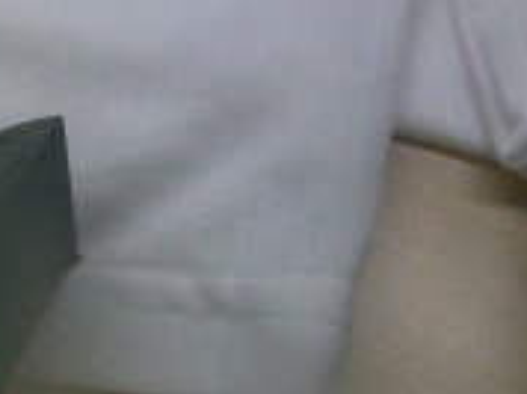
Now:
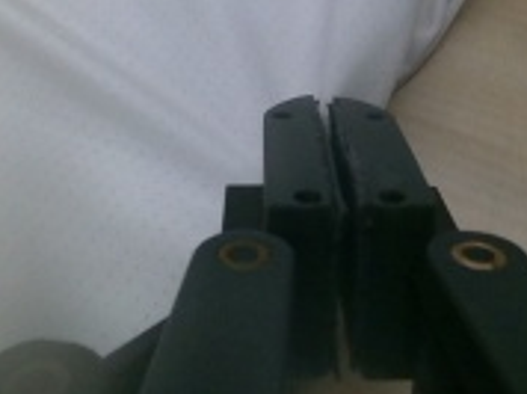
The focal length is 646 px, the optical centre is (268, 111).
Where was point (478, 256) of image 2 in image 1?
on the gripper
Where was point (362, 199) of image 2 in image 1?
on the gripper
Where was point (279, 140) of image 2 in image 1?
on the gripper
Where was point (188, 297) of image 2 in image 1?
on the gripper
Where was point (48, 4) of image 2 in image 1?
hidden
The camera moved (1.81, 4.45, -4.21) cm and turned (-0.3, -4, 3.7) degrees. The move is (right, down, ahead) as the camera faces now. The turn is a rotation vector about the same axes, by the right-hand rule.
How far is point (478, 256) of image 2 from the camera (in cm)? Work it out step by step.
Match in image 1: it moves with the camera, so can't triangulate
Depth ≈ 7.0 cm
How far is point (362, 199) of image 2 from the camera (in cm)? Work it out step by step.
Match in image 1: it moves with the camera, so can't triangulate
Depth ≈ 7.5 cm
